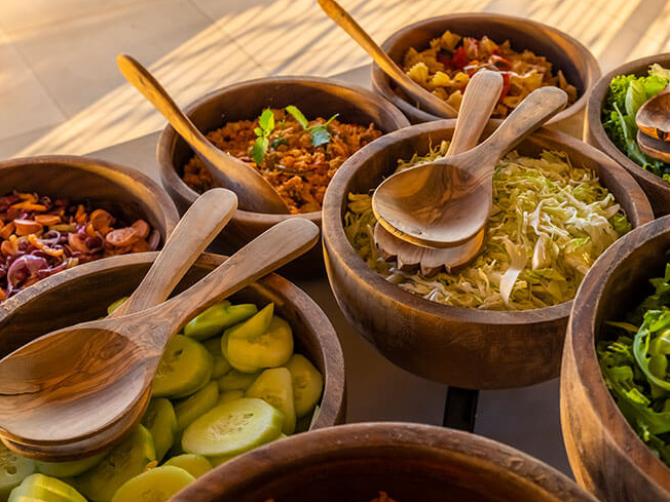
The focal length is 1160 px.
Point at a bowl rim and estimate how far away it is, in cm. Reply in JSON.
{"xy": [415, 301], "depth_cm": 89.9}
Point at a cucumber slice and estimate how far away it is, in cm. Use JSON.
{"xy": [233, 428], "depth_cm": 87.2}
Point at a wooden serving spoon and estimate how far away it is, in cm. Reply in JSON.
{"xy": [116, 353], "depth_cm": 87.9}
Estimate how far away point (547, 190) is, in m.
1.042
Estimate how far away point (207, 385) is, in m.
0.933
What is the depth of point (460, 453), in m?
0.713
